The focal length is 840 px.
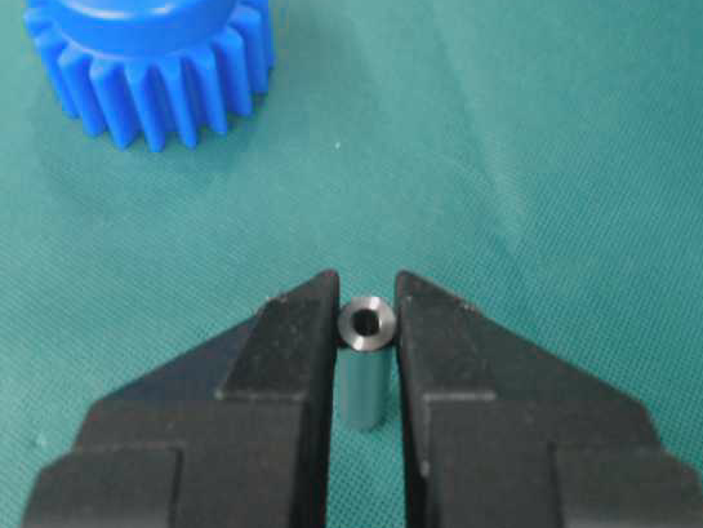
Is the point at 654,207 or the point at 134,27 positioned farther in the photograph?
the point at 654,207

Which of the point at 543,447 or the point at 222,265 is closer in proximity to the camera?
the point at 543,447

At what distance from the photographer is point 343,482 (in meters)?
0.19

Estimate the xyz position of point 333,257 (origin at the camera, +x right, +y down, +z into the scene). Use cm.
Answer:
(-0.5, -0.2, 22.1)

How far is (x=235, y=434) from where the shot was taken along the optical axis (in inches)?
3.42

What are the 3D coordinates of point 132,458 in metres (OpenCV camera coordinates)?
(-0.021, 0.019, 0.082)

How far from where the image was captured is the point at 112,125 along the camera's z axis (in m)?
0.23

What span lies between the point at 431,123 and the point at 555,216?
0.04 m

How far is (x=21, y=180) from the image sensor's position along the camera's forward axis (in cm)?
23.1

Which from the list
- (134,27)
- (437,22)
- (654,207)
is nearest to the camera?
(134,27)

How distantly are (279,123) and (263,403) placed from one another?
158mm

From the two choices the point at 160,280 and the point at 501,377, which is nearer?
the point at 501,377

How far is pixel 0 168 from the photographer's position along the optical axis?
232 millimetres

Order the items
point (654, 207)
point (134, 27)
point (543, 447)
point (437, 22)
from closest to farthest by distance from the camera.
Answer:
1. point (543, 447)
2. point (134, 27)
3. point (654, 207)
4. point (437, 22)

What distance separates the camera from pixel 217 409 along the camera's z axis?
3.63 inches

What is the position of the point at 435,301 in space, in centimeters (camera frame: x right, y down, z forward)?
(1.3, 0.6, 13.2)

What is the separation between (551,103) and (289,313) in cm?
15.0

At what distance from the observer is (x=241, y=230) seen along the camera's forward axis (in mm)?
224

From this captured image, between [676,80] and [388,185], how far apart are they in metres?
0.10

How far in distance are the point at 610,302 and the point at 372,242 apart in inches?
2.52

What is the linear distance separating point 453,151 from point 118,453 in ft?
0.56

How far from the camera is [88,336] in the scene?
20.8cm

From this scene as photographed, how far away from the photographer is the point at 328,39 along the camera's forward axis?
25.8 centimetres
